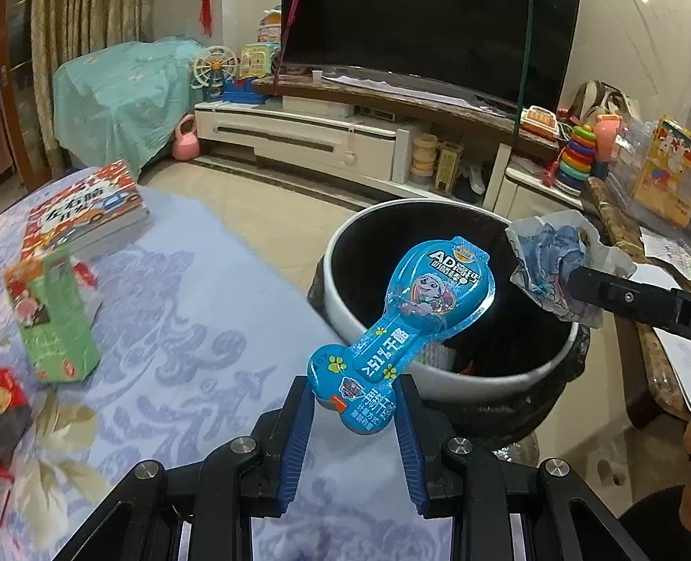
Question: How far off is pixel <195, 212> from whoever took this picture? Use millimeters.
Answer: 322 mm

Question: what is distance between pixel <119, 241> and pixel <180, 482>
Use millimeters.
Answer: 300 mm

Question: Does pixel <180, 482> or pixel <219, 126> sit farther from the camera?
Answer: Pixel <219, 126>

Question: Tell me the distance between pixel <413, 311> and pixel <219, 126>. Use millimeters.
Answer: 1723 mm

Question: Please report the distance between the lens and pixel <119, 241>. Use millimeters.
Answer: 277 mm

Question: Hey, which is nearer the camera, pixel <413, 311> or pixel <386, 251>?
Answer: Pixel <413, 311>

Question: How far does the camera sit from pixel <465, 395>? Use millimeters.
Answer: 169 mm

